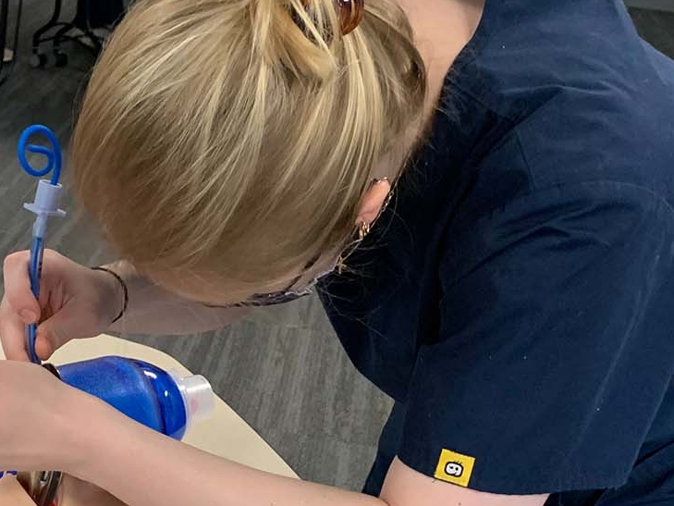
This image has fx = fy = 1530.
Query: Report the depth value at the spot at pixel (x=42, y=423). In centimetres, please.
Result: Around 90.7 centimetres.
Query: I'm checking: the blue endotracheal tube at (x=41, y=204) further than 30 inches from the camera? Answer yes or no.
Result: Yes
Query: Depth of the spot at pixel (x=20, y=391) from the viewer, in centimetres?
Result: 90.5 centimetres, roughly.
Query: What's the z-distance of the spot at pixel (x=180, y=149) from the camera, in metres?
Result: It's about 0.848 metres away.
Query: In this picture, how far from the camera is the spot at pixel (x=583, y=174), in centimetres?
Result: Estimated at 88.3 centimetres.
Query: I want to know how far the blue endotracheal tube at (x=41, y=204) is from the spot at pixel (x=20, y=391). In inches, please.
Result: roughly 5.5 inches
